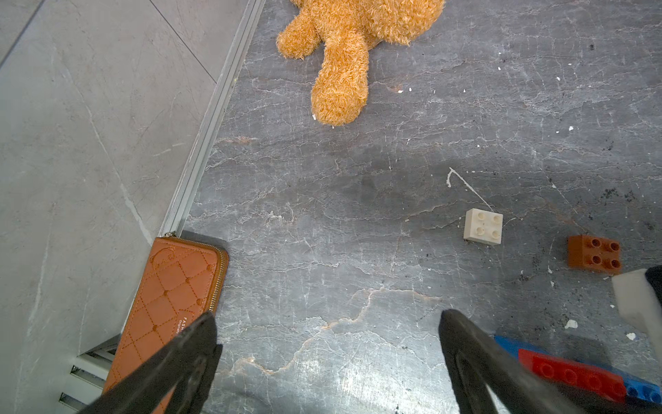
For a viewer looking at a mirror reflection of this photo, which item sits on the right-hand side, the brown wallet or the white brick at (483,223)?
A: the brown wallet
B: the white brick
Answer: A
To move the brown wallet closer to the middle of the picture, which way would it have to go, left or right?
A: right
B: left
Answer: A
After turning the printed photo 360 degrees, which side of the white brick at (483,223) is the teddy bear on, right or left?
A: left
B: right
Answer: A
